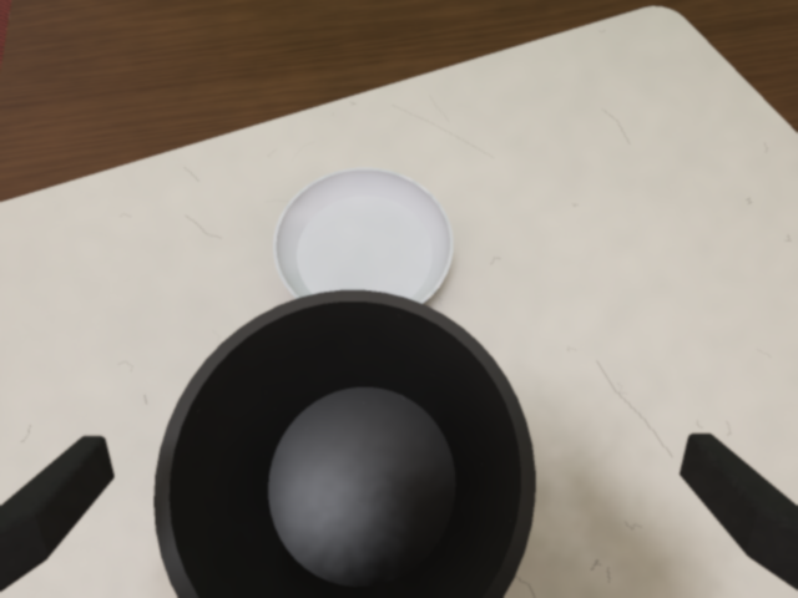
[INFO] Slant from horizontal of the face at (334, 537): 0°
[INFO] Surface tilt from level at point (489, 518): 85°
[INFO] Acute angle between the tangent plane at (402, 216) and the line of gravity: 90°
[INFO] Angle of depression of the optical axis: 66°
